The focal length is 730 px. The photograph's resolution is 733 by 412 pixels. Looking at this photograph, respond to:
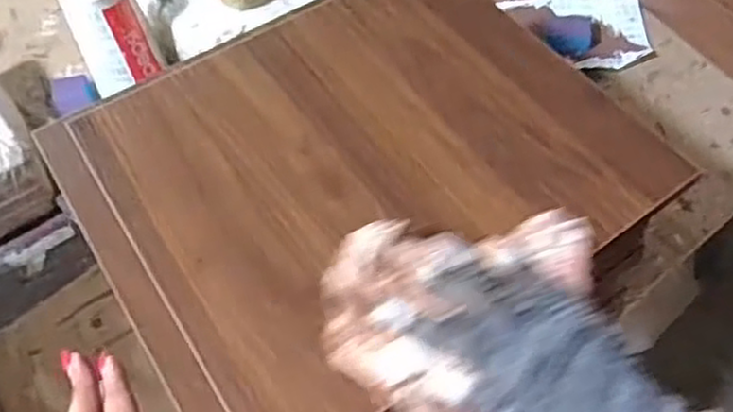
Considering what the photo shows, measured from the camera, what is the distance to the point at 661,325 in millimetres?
1524

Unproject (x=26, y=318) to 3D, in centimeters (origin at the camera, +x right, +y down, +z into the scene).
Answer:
(-30.6, 10.0, 73.4)

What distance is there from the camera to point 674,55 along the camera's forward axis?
0.834m

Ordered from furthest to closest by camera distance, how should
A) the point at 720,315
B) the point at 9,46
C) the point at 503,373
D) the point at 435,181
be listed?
1. the point at 720,315
2. the point at 9,46
3. the point at 435,181
4. the point at 503,373

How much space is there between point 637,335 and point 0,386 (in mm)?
1078

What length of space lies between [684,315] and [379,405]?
4.298ft

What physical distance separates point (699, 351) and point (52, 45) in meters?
1.349

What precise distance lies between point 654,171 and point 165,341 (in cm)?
33.1

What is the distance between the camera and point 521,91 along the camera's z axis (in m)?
0.536

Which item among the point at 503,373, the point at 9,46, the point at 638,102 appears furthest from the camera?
the point at 9,46

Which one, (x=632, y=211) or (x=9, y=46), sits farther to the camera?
(x=9, y=46)

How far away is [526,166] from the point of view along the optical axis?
0.496m

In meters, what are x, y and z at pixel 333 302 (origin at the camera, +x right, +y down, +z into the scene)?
(-0.016, 0.055, 0.431)

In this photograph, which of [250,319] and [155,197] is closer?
[250,319]

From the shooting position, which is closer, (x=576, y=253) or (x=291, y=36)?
(x=576, y=253)

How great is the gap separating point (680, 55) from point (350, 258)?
1.969ft

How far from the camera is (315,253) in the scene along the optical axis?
47.5cm

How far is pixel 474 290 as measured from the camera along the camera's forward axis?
0.409m

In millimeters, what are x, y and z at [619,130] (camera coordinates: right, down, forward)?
(184, -54, 501)

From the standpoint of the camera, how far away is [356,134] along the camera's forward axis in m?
0.527

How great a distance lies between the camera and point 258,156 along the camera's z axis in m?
0.526

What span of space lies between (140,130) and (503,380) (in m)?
0.322

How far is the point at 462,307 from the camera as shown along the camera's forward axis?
404mm
